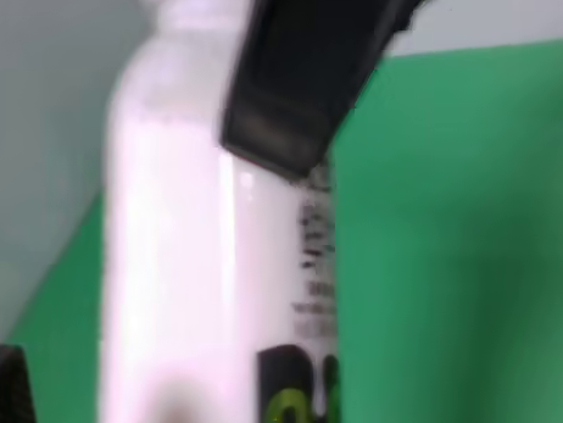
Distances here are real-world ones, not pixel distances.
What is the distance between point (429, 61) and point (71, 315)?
380 mm

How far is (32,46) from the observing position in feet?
2.01

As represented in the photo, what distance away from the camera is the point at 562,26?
65.5 cm

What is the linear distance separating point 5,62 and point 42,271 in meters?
0.18

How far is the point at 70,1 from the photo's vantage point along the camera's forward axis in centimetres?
65.1

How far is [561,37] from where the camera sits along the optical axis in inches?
25.89

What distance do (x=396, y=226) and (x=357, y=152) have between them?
3.78 inches

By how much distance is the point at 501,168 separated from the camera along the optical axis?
21.50 inches

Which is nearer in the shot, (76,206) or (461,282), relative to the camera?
(461,282)

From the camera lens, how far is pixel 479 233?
50.6 cm

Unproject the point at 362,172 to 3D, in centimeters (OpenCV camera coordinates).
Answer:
(6.4, -3.1, 58.4)

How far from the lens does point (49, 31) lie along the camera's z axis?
0.63 m

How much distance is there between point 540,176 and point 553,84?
0.371 ft

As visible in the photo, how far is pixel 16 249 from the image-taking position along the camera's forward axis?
611 millimetres

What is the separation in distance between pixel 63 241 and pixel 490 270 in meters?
0.38

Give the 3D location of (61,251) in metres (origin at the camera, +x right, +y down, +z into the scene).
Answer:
(-0.199, 0.036, 0.670)

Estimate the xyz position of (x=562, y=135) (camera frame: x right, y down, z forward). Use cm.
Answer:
(21.1, -5.7, 55.9)

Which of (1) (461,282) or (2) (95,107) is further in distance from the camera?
(2) (95,107)

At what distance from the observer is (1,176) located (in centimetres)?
58.6

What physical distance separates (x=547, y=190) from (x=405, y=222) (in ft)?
0.33
